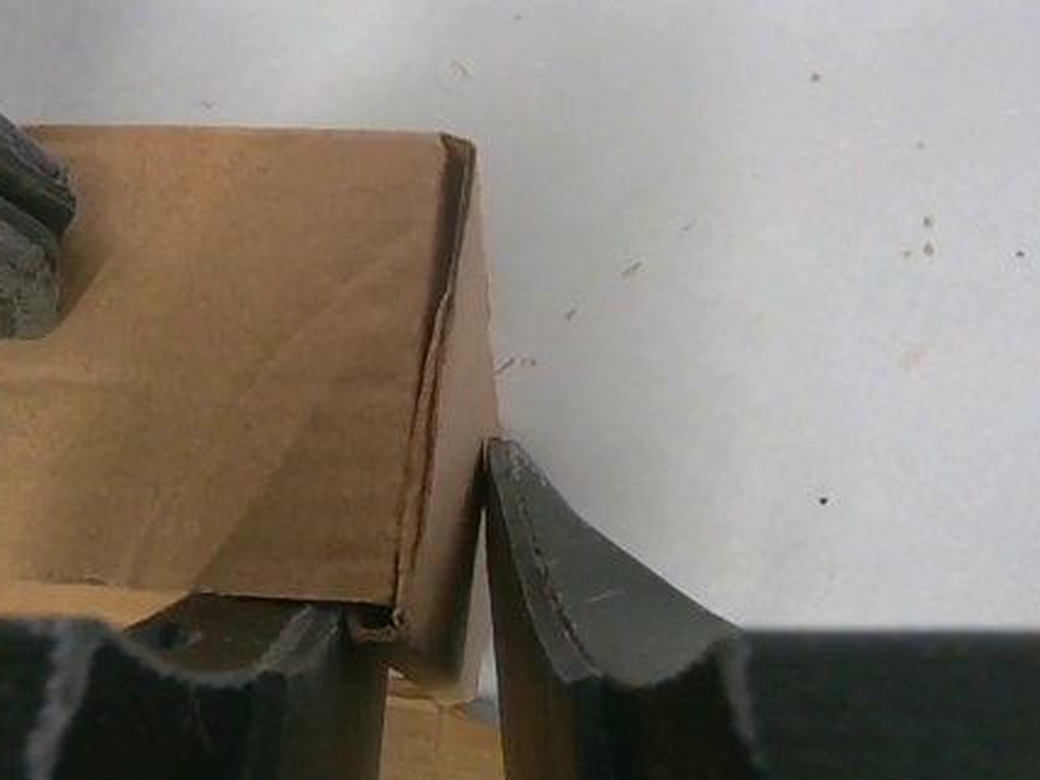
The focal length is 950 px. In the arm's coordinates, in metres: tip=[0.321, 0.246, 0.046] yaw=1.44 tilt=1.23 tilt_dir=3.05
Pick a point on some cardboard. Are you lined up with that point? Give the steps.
Cardboard: at (253, 409)
Where the gripper would land if lowered straight down: (442, 444)
Error right in the image ≈ -0.012 m
Error up in the image ≈ -0.009 m (measured in the arm's xy plane; from this camera angle, the point appears above the landing spot)
Image right, in the arm's axes = (cos(yaw), sin(yaw)) = (cos(1.44), sin(1.44)) = (0.130, 0.991)
Image up, in the arm's axes = (-sin(yaw), cos(yaw)) = (-0.991, 0.130)
Move = error right · image right + error up · image up = -0.012 · (0.130, 0.991) + (-0.009) · (-0.991, 0.130) = (0.007, -0.013) m
Goal = tip + move = (0.321, 0.246) + (0.007, -0.013) = (0.328, 0.233) m
Length of the move = √(0.007² + (-0.013)²) = 0.015 m
Lined up (within 0.02 m)? 0.015 < 0.02, so yes
